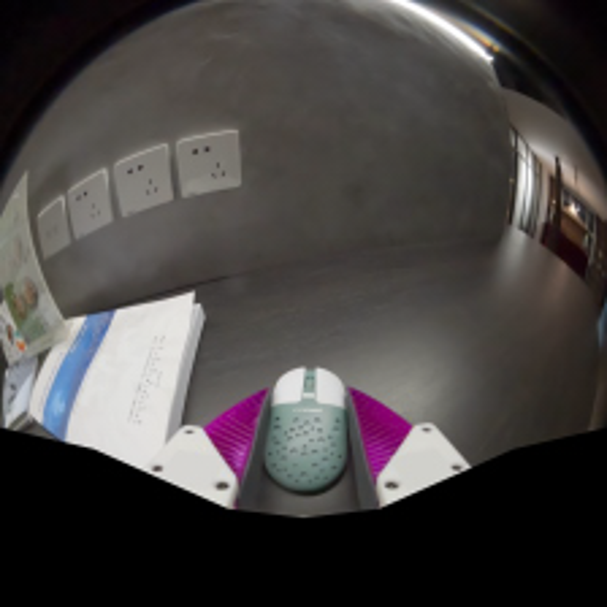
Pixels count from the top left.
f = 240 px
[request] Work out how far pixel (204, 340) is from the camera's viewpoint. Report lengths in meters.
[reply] ~0.26 meters
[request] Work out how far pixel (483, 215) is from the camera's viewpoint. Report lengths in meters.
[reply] ~0.53 meters
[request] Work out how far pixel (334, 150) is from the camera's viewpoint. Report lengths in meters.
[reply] ~0.32 meters
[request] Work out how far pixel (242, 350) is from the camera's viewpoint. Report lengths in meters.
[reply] ~0.25 meters
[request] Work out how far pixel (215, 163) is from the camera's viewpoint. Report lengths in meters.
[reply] ~0.27 meters
